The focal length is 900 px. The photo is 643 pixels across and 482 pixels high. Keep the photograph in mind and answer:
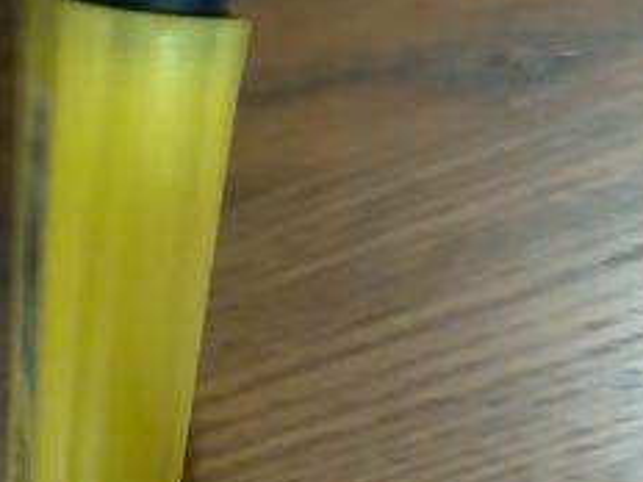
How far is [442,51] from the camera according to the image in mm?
90

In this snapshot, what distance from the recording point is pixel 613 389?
0.340 ft

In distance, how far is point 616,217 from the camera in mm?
97

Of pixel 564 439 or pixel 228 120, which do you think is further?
pixel 564 439

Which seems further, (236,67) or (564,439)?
(564,439)

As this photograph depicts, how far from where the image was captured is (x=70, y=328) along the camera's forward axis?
84 millimetres

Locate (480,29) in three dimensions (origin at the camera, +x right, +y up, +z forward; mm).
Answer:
(15, 21, 90)

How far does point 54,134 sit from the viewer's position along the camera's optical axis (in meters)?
0.079

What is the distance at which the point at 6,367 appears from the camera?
9.9cm

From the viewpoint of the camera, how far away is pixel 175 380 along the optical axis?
0.090 m

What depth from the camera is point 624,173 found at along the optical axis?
9.5 cm

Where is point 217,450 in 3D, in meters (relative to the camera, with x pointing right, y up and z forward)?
(-0.012, -0.024, 0.104)

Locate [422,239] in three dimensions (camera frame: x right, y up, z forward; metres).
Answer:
(0.010, 0.000, 0.097)

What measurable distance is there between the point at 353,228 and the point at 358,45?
0.019 m

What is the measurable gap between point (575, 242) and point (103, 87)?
2.03 inches

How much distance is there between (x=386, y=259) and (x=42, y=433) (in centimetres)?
4.0

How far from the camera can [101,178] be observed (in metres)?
0.079

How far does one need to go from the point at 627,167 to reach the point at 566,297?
0.049 feet

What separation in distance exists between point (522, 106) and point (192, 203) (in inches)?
1.37
